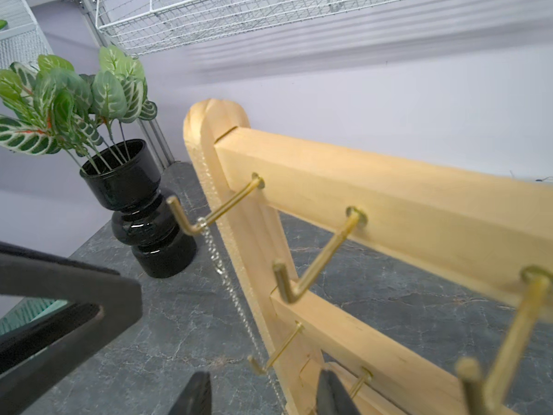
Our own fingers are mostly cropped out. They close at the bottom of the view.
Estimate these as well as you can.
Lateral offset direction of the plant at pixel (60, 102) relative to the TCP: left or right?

left

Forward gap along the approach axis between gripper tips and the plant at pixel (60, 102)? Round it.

about 0.29 metres

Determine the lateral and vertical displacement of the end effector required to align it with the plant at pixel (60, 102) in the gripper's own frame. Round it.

left: 0.22 metres; up: 0.04 metres

